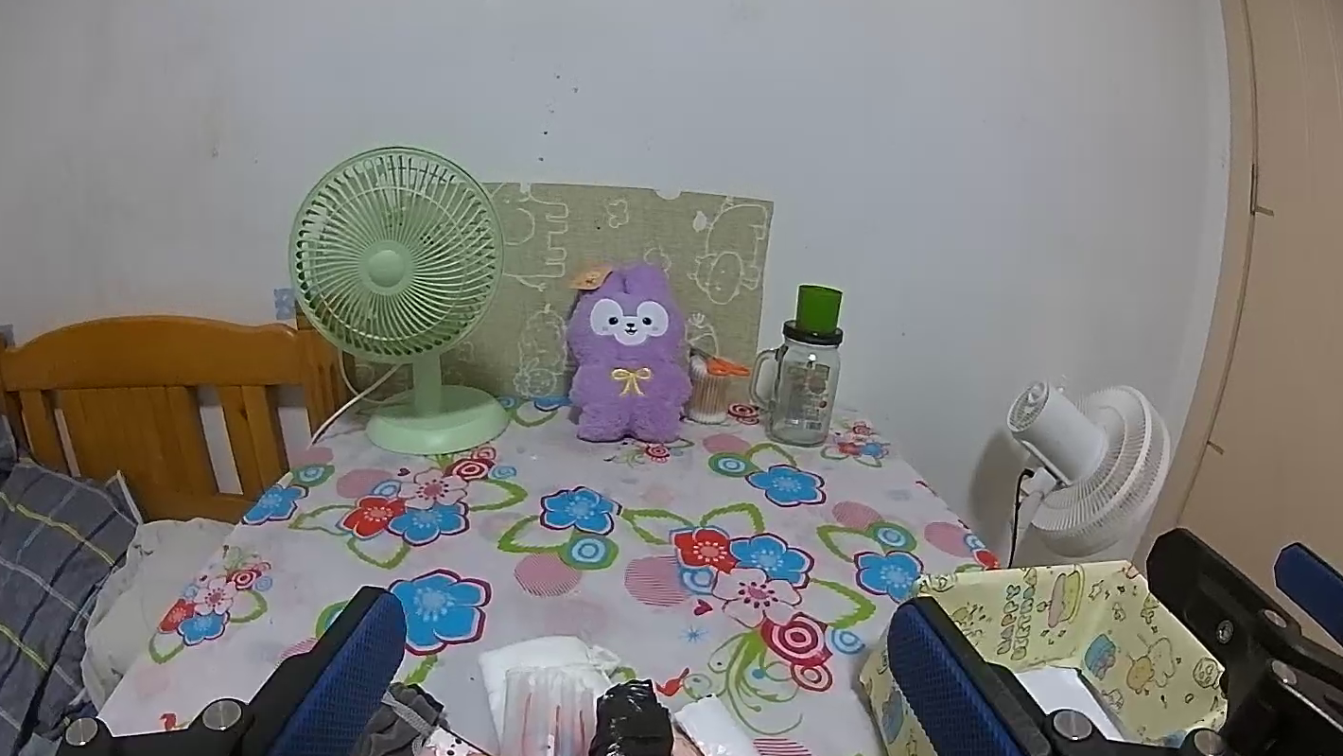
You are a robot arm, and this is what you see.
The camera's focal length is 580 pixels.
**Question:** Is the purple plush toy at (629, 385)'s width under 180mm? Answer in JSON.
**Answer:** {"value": true}

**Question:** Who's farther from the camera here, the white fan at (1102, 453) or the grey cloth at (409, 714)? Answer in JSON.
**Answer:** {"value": "white fan"}

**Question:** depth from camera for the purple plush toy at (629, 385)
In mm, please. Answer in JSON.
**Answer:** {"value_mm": 649}

